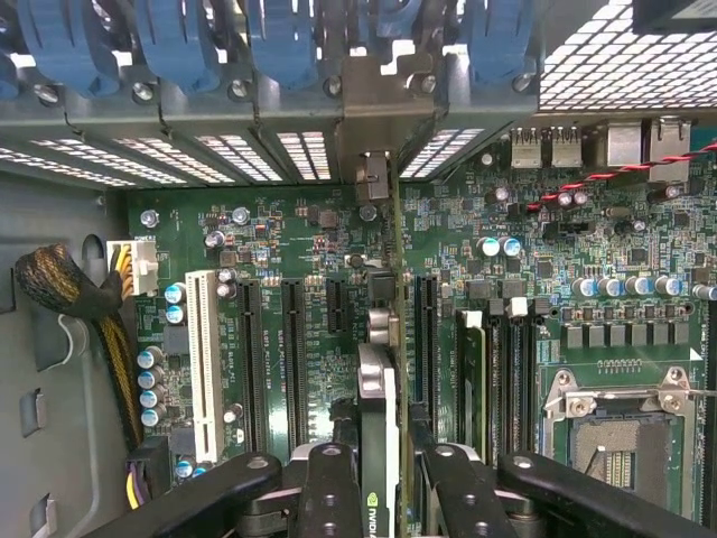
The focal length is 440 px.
Prompt: Point to the green motherboard.
Response: (303, 258)

Prompt: From this vantage point, how far off is the empty CPU socket in mm? Just the number.
Response: 212

Prompt: Please determine how far apart point (490, 316) and point (96, 257) are. Answer in mm. Just the number.
Response: 173

Prompt: How far is the gpu at (380, 370) from me, looking through this camera in mm? Just the number.
Response: 141

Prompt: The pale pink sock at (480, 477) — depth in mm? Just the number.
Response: Not visible.

Prompt: Please report the distance between the lens and point (238, 82). Answer in mm. Just the number.
Response: 92

